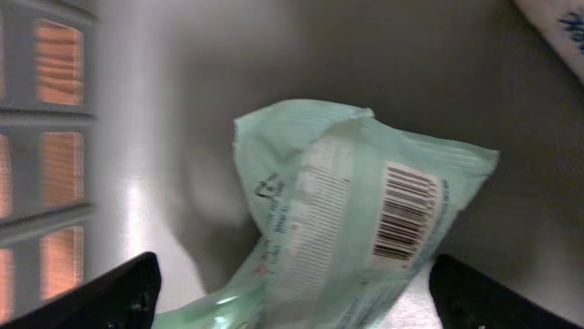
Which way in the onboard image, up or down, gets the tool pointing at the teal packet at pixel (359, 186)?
up
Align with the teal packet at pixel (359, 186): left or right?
right
